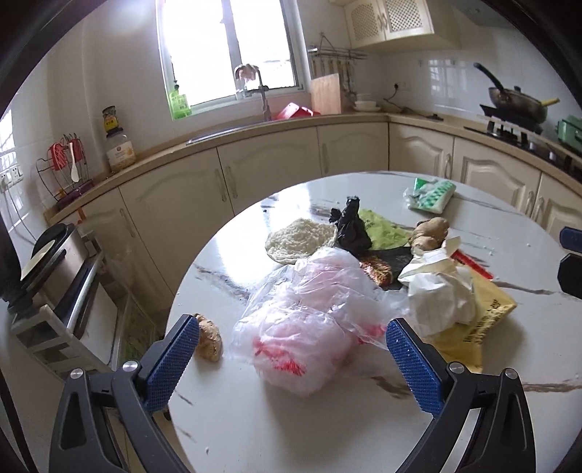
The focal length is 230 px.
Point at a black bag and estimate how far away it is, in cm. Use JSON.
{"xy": [349, 229], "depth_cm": 21.9}
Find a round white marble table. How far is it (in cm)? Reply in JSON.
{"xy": [276, 429], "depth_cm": 10.8}
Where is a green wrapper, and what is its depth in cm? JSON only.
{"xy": [382, 229], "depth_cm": 24.8}
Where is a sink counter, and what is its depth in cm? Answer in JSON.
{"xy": [276, 124], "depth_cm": 76.1}
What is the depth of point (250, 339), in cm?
13.0
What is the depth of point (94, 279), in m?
0.571
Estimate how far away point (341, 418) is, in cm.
10.9
